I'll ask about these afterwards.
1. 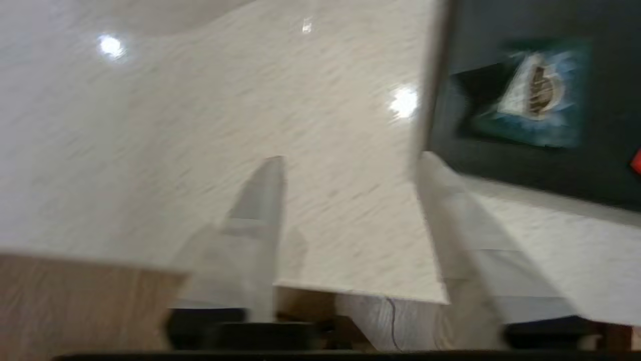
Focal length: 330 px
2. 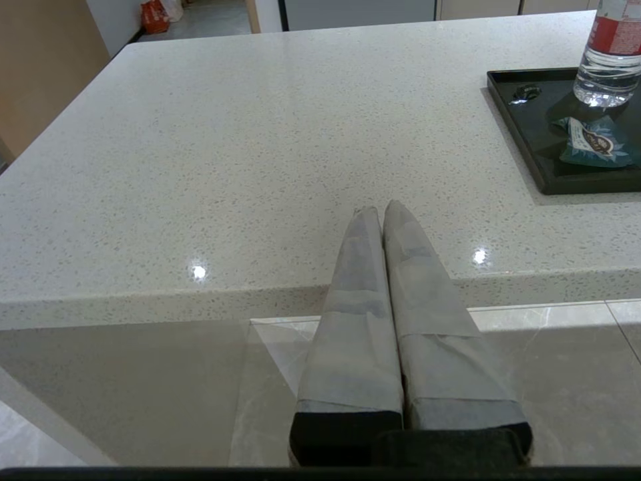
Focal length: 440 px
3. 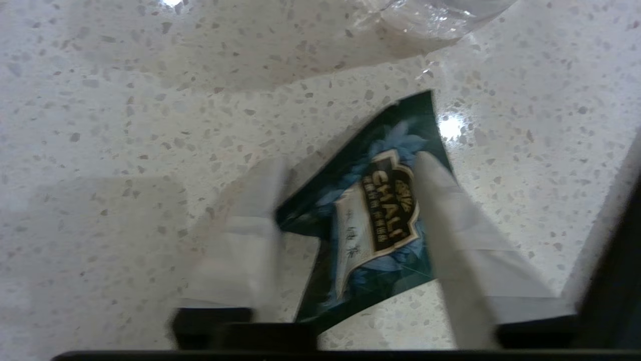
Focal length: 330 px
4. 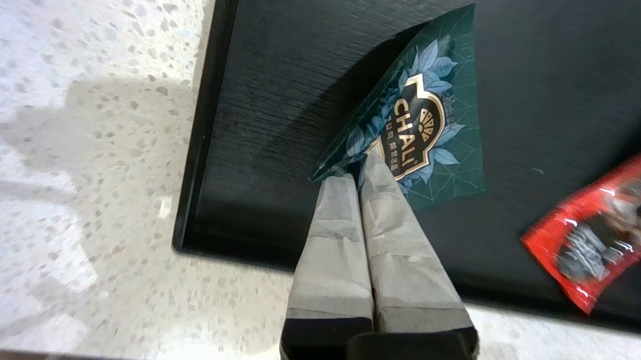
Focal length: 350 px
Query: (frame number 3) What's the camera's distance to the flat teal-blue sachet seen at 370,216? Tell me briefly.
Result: 13.1cm, roughly.
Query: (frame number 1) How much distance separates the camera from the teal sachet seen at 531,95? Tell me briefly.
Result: The camera is 23.1cm from the teal sachet seen at 531,95.
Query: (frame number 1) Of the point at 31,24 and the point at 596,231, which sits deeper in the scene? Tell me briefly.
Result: I think the point at 596,231.
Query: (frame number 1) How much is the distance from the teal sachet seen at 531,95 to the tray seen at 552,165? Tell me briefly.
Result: That's roughly 5.2cm.
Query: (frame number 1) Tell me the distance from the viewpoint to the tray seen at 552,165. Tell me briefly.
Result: Looks like 23.2cm.
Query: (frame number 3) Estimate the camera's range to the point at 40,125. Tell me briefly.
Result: Its depth is about 12.2cm.
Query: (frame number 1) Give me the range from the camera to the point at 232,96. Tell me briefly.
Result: It's about 21.2cm away.
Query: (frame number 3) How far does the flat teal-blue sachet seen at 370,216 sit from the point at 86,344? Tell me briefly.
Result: ~12.0cm
